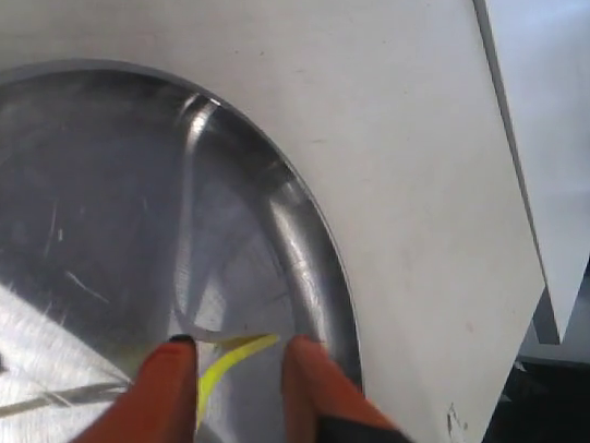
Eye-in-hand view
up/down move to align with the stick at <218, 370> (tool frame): Down: 2.6 inches
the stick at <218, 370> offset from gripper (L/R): Left: 0.4 inches
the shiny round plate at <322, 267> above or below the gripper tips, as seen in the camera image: Above
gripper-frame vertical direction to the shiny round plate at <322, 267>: Down
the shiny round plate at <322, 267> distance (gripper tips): 6.8 inches
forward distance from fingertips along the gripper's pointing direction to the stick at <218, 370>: 3.8 inches
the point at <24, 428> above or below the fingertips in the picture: Below
